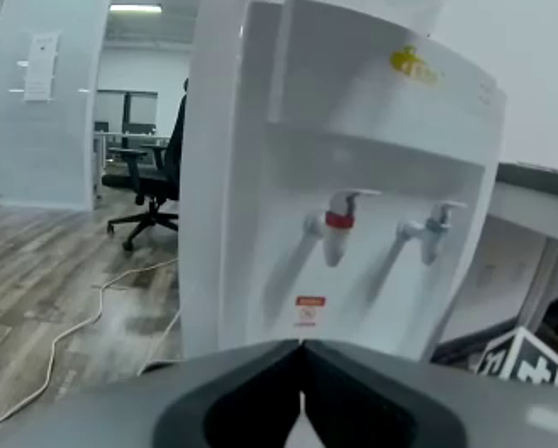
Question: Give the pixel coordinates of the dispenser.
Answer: (338, 151)

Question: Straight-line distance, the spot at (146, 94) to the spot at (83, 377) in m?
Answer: About 5.316 m

